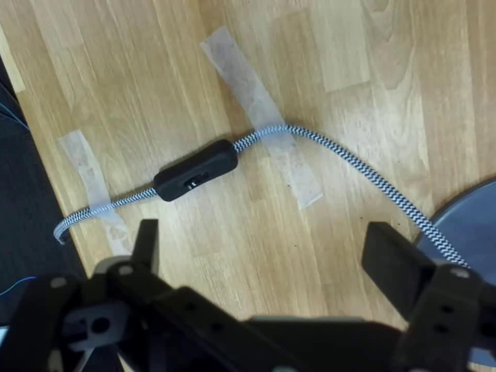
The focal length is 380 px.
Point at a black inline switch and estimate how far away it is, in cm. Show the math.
Pixel: (211, 163)
Edge pixels: (155, 190), (235, 150)
Apparent span = sqrt((235 - 155)^2 + (190 - 150)^2) = 89 px
Real span: about 5.7 cm
Distance = focal length * real span / apparent span = 380 * 5.7 / 89 = 24.3 cm
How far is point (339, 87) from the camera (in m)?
0.23
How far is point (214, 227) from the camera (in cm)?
27.5
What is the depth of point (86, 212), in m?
0.28
